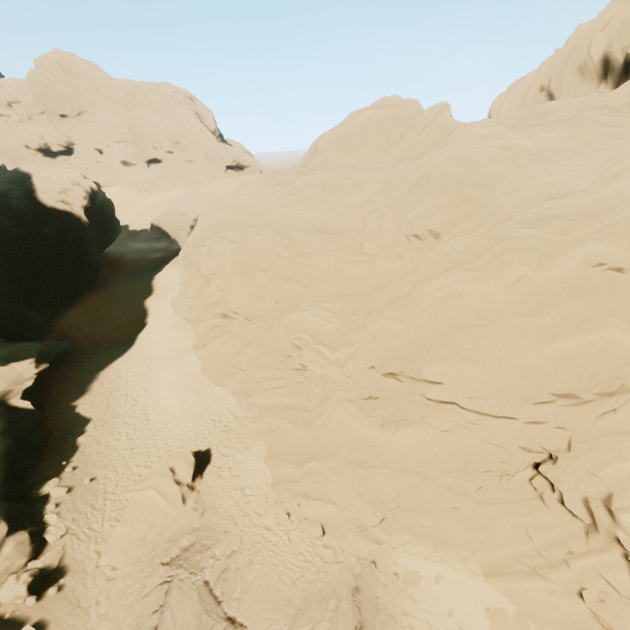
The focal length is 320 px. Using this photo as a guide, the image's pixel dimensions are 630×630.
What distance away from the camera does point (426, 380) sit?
465 inches

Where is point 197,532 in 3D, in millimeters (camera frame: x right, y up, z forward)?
(-5036, -9292, 13484)

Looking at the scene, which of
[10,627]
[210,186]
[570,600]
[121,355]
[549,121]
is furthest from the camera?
[210,186]

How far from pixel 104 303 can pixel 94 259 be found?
4674mm

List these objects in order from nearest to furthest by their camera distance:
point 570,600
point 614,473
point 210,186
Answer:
point 614,473, point 570,600, point 210,186

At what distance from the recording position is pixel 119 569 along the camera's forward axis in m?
12.6

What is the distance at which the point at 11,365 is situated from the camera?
19.4 meters

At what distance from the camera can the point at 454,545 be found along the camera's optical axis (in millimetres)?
11406

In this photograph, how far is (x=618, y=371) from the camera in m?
8.20

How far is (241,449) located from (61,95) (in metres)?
79.6

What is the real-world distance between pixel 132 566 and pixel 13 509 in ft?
20.2

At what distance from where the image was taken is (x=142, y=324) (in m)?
28.9

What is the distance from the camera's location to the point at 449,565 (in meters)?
11.3

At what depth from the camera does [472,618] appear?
10.4 m

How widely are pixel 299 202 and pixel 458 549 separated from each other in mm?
18733

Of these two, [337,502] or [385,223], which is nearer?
[337,502]

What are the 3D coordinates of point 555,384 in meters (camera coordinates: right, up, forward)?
(6.81, -1.96, 8.91)

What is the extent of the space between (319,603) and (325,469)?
174 inches

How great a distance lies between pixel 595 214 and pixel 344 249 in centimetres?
1062

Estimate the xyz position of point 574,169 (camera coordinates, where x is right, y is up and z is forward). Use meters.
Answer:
(11.31, 6.33, 13.73)

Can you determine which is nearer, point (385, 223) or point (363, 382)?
point (363, 382)

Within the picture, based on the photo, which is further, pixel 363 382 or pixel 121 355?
pixel 121 355

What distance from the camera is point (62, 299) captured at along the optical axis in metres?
28.7
